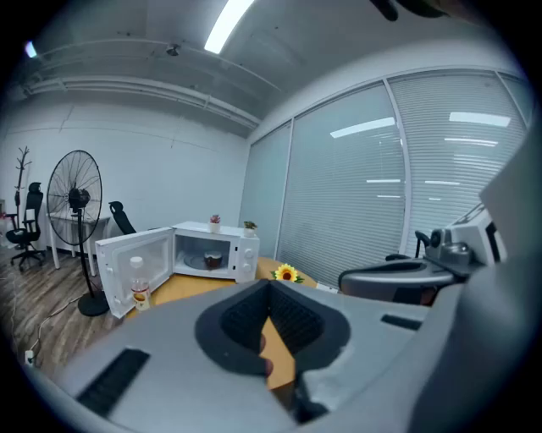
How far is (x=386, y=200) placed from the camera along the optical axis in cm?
65.6

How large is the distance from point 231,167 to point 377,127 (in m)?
2.323

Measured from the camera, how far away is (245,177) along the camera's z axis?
95.95 inches

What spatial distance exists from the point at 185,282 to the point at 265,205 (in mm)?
1353

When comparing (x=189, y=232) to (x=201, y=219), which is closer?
(x=189, y=232)

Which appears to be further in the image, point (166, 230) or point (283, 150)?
point (283, 150)

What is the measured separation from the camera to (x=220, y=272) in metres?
0.609

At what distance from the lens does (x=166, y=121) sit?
1.551 meters

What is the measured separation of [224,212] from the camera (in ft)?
7.582

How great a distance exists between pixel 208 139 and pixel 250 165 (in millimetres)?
954

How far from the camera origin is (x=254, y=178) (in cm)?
209.4

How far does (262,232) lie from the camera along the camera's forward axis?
1.703 meters

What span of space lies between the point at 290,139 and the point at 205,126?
1.787 meters

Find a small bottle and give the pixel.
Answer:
(138, 287)

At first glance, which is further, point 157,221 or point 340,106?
point 157,221

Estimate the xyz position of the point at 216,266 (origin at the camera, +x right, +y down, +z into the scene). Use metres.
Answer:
(-0.291, 0.273, 0.630)

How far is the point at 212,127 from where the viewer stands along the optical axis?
6.870 feet

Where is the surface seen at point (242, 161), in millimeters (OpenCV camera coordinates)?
(-579, -1146, 2492)
